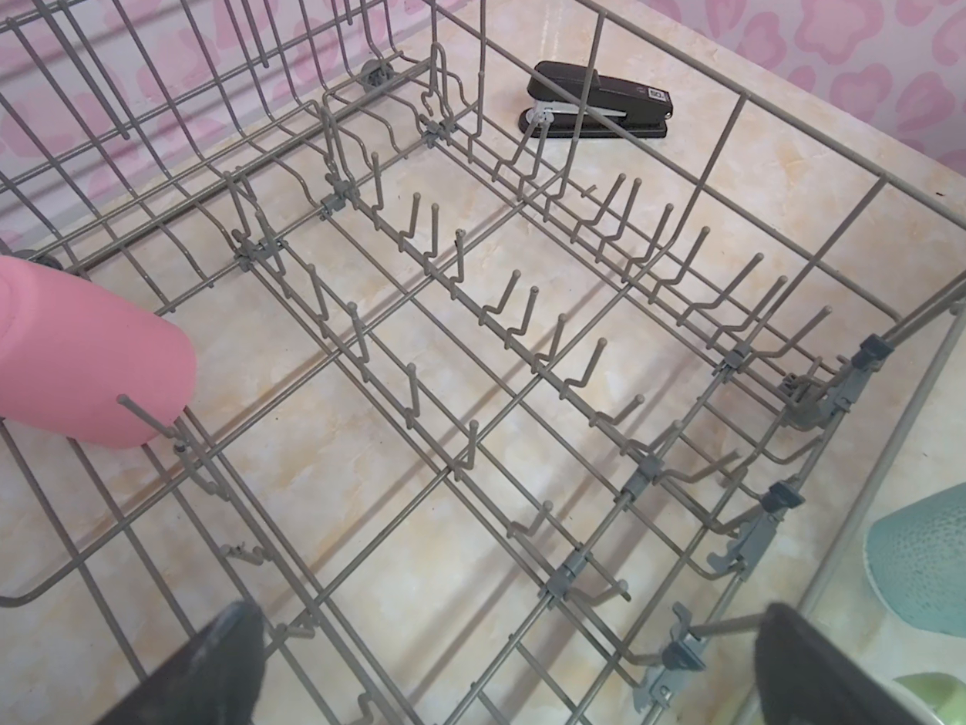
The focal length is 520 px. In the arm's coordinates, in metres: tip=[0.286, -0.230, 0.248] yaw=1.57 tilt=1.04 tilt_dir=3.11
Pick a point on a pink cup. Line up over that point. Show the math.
Pink cup: at (37, 345)
Going straight down, the gripper lands at: (475, 677)
Error right in the picture ≈ -0.200 m
Error up in the picture ≈ 0.116 m
Picture right, in the arm's axes = (cos(yaw), sin(yaw)) = (cos(1.57), sin(1.57)) = (0.001, 1.000)
Picture up, in the arm's axes = (-sin(yaw), cos(yaw)) = (-1.000, 0.001)
Move = error right × picture right + error up × picture up = -0.200 × (0.001, 1.000) + 0.116 × (-1.000, 0.001) = (-0.116, -0.200) m
New position = tip + move = (0.286, -0.230) + (-0.116, -0.200) = (0.170, -0.430) m
Distance to move = √((-0.116)² + (-0.200)²) = 0.231 m
Lined up to begin with (within 0.02 m)? 0.231 ≥ 0.02, so no
